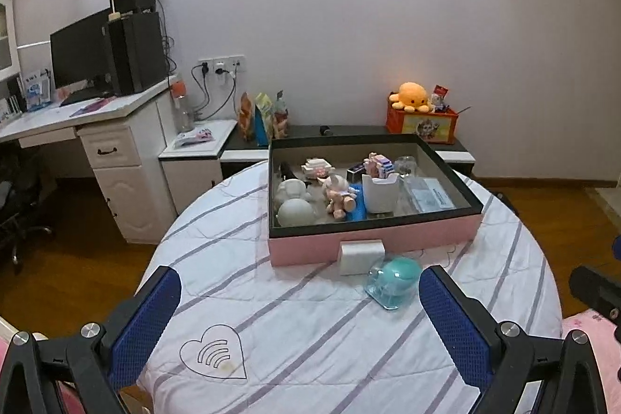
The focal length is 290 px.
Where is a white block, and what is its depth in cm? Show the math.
Location: (361, 257)
Opposite edges: (337, 259), (386, 256)
Size in pixels = sqrt((386 - 337)^2 + (259 - 256)^2) = 49 px
True size ≈ 5.5 cm
Distance = focal length * true size / size in pixels = 290 * 5.5 / 49 = 32.6 cm
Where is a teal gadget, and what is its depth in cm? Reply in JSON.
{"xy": [393, 281], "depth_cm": 27.8}
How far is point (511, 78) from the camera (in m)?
1.25
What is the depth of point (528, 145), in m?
1.46
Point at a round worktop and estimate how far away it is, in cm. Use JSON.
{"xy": [304, 368], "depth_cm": 22.4}
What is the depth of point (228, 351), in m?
0.24
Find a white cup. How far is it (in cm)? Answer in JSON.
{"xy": [380, 195], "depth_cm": 38.2}
